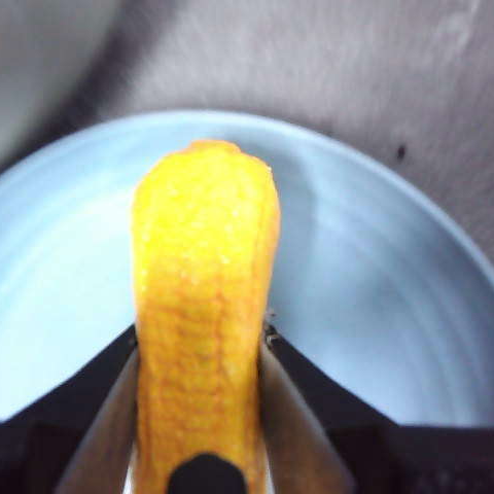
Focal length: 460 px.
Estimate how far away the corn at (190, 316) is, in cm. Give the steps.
Physical span ≈ 3.2 cm
Endpoints: (136, 316), (263, 316)
Span in the image = 263 - 136 = 127 px
Distance = focal length · physical span / span in the image = 460 · 3.2 / 127 = 11.6 cm
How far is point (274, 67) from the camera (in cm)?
16.8
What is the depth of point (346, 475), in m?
0.072
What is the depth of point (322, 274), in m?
0.147
